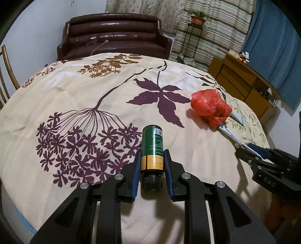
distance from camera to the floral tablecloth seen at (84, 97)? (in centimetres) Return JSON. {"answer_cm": 17.5}
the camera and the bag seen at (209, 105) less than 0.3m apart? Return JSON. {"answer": true}
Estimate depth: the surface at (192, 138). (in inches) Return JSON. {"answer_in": 6.4}
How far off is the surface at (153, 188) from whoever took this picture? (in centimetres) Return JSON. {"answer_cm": 9.3}
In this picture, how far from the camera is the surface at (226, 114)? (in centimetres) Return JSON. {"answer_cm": 17.7}
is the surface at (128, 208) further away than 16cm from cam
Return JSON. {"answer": false}
